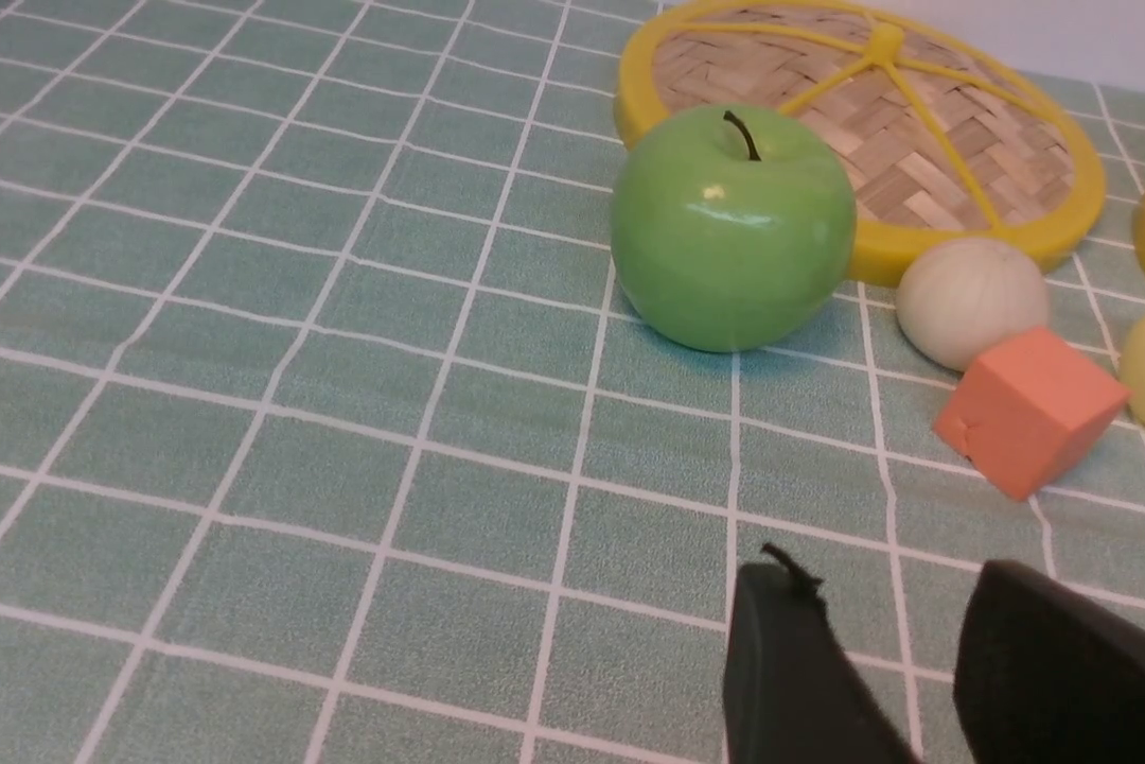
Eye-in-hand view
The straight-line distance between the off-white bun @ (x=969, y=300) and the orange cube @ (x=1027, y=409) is 5.1 centimetres.
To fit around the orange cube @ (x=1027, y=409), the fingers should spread 4.2 centimetres.
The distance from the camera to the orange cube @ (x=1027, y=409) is 28.6 centimetres.
